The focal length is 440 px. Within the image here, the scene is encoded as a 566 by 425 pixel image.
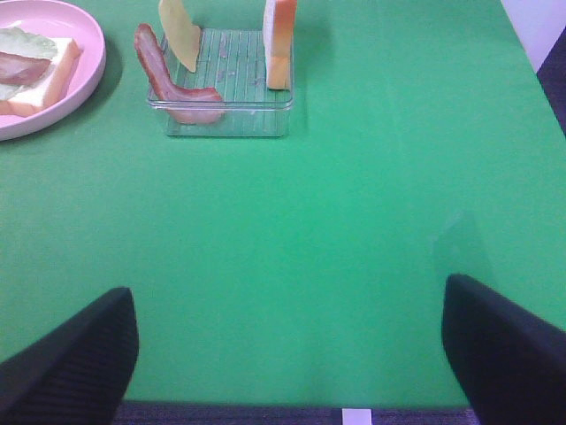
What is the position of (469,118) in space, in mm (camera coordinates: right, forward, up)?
(191, 456, 81)

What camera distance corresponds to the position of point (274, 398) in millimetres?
304

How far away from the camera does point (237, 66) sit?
0.495 metres

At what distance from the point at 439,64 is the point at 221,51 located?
0.810ft

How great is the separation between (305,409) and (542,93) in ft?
1.331

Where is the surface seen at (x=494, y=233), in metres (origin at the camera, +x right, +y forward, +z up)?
(0.181, 0.380, -0.031)

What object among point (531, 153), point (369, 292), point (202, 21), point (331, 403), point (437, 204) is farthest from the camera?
point (202, 21)

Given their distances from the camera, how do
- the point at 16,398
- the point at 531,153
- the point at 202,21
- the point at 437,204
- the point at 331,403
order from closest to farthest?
the point at 16,398 → the point at 331,403 → the point at 437,204 → the point at 531,153 → the point at 202,21

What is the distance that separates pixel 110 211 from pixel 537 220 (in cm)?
37.1

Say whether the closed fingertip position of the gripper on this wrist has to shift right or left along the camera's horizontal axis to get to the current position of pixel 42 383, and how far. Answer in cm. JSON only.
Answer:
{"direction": "left", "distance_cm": 4.1}

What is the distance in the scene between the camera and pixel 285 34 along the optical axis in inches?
16.42

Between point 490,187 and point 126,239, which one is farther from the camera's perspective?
point 490,187

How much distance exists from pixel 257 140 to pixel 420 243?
0.181 metres

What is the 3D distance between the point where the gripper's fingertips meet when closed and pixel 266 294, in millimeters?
230

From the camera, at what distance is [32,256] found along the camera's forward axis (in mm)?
361

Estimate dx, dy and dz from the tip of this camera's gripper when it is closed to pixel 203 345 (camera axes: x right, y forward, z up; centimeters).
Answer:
(-5.8, 20.3, -7.7)

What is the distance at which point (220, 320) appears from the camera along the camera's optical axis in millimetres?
333

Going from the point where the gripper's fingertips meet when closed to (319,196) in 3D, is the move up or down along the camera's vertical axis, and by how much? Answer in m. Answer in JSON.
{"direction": "up", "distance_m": 0.032}

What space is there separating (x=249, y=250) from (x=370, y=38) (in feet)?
1.016

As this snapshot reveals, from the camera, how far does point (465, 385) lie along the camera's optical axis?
0.359 ft

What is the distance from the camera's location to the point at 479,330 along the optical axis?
101 millimetres

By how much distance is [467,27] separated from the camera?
21.29 inches

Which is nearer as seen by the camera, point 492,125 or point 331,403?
point 331,403

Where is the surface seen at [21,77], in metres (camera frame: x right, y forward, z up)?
(-0.258, 0.440, 0.118)

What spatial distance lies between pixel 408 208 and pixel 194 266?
192 mm

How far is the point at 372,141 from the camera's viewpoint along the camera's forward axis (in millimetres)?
436
